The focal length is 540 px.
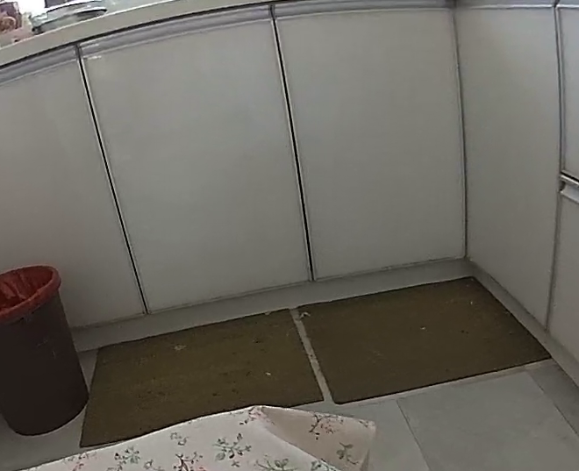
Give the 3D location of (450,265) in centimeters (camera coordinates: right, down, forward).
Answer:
(41.8, 6.3, 137.2)

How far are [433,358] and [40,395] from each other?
82.8 centimetres

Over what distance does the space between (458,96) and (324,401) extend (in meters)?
0.757

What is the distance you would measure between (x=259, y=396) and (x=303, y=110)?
612 mm

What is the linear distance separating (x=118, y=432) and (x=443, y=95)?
3.355ft

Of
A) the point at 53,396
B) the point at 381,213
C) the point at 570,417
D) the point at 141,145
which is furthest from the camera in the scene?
the point at 381,213

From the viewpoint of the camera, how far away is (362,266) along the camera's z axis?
52.20 inches

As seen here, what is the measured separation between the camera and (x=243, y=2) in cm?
105.7

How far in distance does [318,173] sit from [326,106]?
0.504 ft

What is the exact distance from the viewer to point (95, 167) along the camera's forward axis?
1.123 meters

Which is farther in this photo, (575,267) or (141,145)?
(141,145)

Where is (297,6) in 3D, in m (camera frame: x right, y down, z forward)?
(0.027, -0.494, 1.086)

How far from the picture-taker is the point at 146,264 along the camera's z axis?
1.222 m

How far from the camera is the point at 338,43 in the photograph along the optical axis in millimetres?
1124

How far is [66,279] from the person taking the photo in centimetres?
119.7

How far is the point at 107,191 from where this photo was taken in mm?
1147

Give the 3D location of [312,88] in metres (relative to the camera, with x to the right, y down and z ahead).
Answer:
(0.054, -0.323, 1.150)

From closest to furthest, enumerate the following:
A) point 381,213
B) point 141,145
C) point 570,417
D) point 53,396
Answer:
1. point 570,417
2. point 53,396
3. point 141,145
4. point 381,213

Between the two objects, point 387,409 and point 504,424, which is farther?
point 387,409

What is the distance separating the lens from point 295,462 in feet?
1.672

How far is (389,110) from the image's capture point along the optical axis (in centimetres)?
119.3

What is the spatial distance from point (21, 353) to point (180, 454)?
0.571 metres

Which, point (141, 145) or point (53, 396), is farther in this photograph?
point (141, 145)
